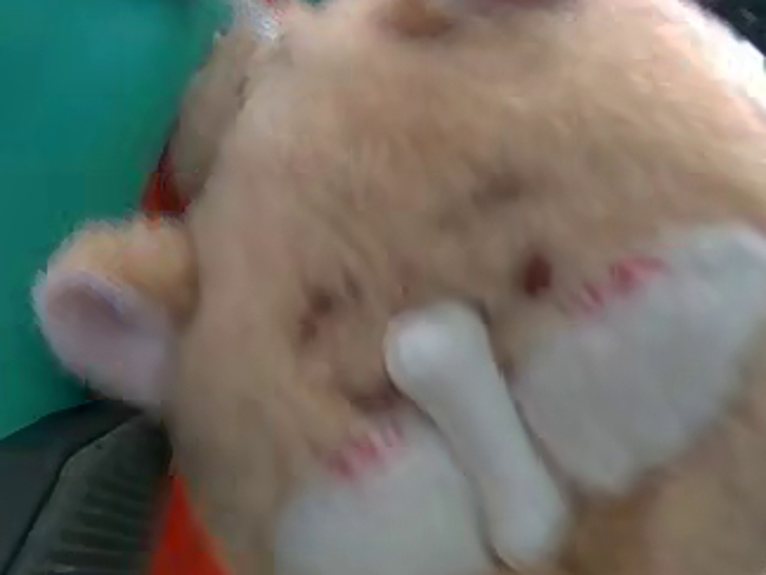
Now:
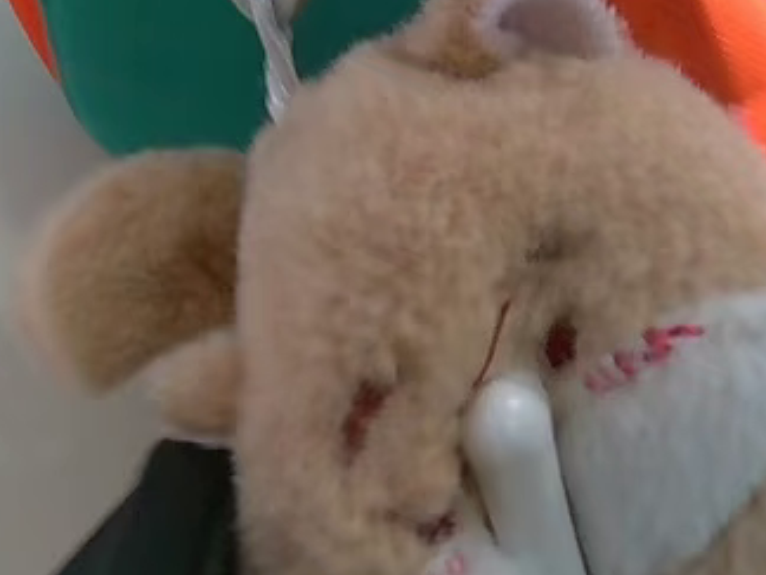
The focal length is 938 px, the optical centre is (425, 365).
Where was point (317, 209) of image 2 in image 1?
moved
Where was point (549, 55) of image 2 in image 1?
moved
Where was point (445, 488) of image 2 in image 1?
moved
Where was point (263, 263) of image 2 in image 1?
moved
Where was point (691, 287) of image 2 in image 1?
moved
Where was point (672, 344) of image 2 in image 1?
moved
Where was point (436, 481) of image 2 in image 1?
moved
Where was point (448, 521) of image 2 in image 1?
moved
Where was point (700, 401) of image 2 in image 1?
moved
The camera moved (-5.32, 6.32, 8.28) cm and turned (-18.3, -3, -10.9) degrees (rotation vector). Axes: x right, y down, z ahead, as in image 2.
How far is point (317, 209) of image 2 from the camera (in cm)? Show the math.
Same point in image 1: it moved, so can't triangulate
Depth by eye ≈ 7.0 cm
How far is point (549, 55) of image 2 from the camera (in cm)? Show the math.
Same point in image 1: it moved, so can't triangulate
Depth by eye ≈ 7.9 cm
